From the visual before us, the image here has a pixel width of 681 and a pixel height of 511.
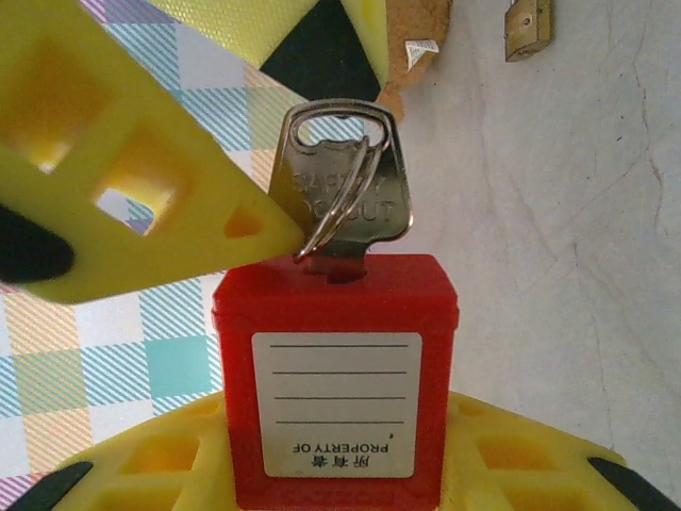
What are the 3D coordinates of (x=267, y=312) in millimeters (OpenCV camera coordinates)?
(-10, 8, 63)

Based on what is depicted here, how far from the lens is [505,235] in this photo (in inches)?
10.54

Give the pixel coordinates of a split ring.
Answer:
(337, 208)

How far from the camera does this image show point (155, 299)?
60.2 cm

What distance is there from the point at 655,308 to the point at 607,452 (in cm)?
13.3

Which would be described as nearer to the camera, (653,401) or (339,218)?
(339,218)

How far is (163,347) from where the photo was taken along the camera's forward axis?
610mm

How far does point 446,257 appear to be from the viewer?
36.1 cm

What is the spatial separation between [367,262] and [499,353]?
24.5 cm

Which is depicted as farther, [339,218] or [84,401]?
[84,401]

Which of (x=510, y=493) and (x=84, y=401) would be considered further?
(x=84, y=401)

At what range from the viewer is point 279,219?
0.204 ft

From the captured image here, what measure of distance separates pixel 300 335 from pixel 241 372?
0.039 ft

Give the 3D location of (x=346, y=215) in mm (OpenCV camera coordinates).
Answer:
(2, -6, 64)

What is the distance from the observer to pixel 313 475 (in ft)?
0.235

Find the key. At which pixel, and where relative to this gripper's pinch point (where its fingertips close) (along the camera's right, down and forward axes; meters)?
[341, 181], offset (0.000, -0.047, -0.028)

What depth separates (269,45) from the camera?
0.266ft

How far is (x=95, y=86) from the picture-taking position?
0.131 ft

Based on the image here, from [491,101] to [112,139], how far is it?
0.275m
